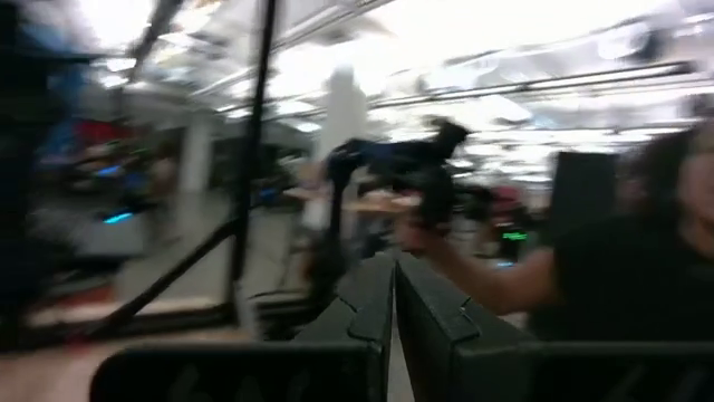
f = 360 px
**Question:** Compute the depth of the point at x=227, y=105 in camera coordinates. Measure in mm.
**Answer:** The point at x=227, y=105 appears at a camera distance of 4758 millimeters.

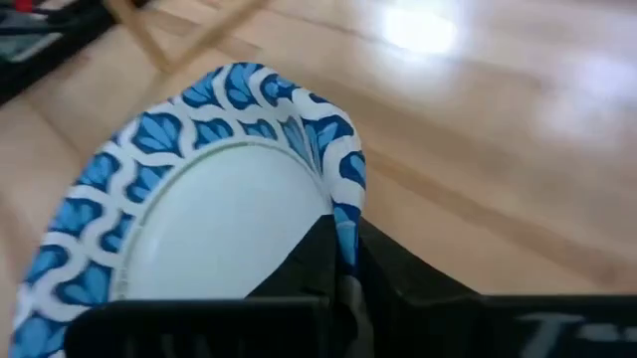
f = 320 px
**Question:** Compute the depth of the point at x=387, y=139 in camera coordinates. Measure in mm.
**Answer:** The point at x=387, y=139 appears at a camera distance of 204 millimeters.

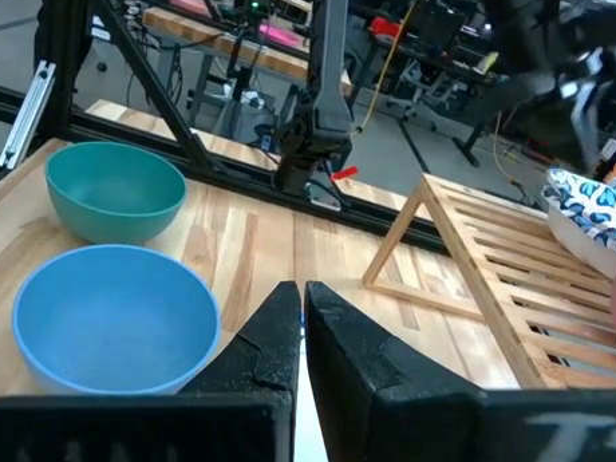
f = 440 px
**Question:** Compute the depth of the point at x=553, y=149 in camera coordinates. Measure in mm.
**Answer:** The point at x=553, y=149 appears at a camera distance of 426 millimeters.

